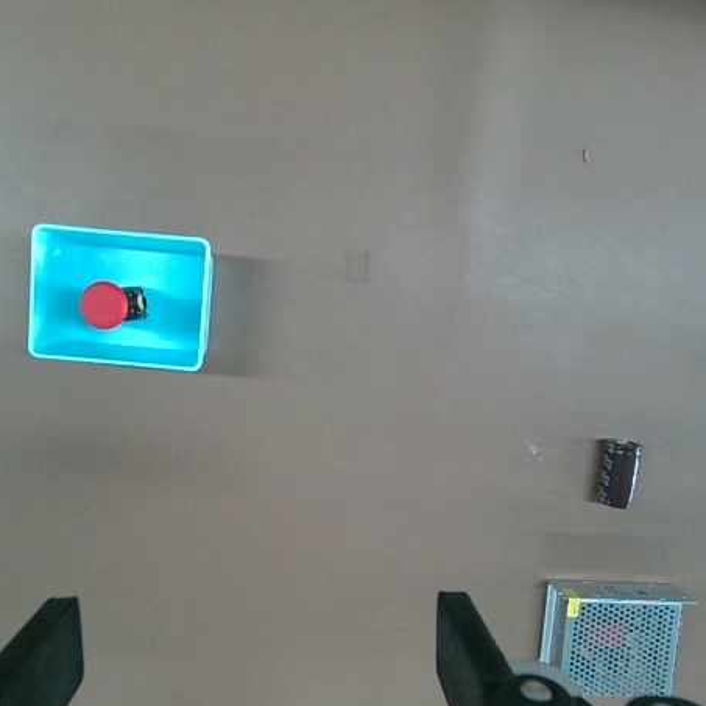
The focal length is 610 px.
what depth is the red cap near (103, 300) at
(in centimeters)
48.0 cm
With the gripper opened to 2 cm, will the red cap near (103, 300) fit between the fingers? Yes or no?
no
